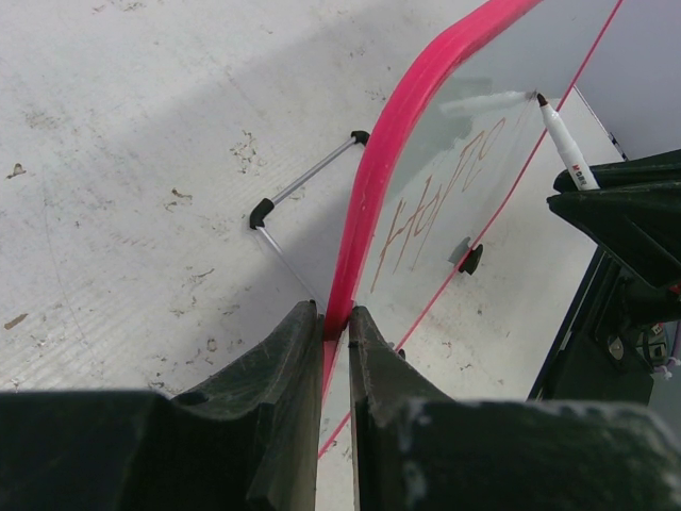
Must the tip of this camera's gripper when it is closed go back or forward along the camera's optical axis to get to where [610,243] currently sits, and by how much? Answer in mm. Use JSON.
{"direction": "forward", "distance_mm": 119}

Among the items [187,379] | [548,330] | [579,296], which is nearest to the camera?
[187,379]

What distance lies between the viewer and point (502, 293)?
47.7cm

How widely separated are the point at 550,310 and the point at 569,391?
0.290ft

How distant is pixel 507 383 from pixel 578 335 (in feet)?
0.426

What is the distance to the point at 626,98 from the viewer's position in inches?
28.29

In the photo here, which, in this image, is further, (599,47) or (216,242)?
(599,47)

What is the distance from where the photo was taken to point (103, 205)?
0.999 feet

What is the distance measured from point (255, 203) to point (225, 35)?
0.151 m

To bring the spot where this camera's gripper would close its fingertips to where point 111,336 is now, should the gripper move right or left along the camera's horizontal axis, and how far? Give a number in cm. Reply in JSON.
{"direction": "left", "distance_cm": 14.0}

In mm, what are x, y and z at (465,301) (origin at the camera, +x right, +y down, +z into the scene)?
(122, 45, 446)

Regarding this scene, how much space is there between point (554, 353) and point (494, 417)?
0.524 m

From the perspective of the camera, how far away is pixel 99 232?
0.299 m

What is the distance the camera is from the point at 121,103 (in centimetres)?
32.9

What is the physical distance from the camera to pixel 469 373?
0.425m

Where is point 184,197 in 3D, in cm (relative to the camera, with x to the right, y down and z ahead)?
(-11.2, -4.2, 33.4)

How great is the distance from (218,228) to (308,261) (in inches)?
2.93

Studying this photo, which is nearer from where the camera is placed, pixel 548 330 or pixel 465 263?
pixel 465 263

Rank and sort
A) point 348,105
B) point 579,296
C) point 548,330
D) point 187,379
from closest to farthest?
point 187,379
point 348,105
point 548,330
point 579,296

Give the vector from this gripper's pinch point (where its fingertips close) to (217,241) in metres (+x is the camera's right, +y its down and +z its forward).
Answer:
(-0.087, -0.029, 0.188)

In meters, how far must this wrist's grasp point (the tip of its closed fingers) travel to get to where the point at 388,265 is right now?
0.240

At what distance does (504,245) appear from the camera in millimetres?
498

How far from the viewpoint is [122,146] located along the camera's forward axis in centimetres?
32.1

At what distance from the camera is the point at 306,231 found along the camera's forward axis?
378 millimetres

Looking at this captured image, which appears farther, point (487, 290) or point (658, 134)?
point (658, 134)

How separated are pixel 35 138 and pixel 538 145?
0.528 meters

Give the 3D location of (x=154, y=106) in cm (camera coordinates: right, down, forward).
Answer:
(-13.6, -10.9, 34.1)
